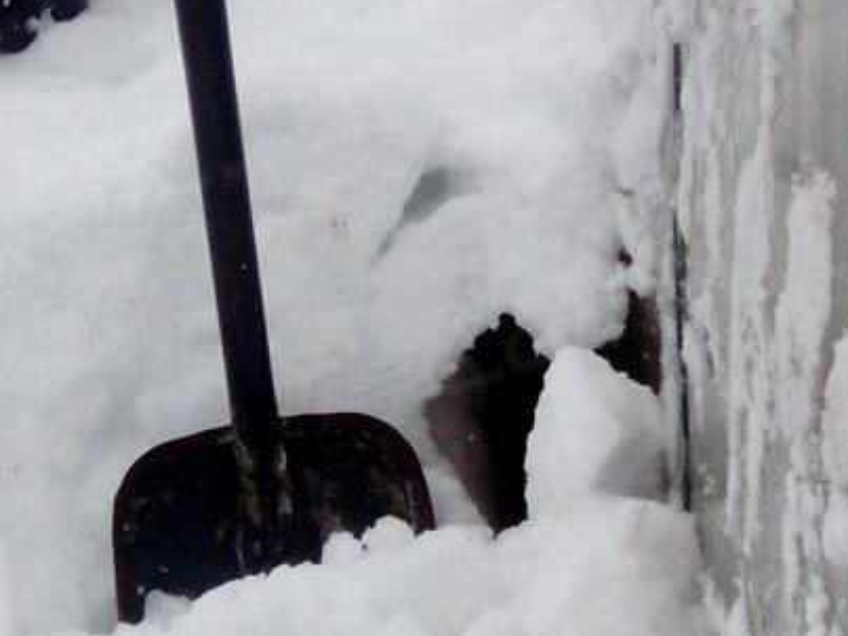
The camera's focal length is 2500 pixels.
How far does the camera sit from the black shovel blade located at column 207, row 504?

202 centimeters

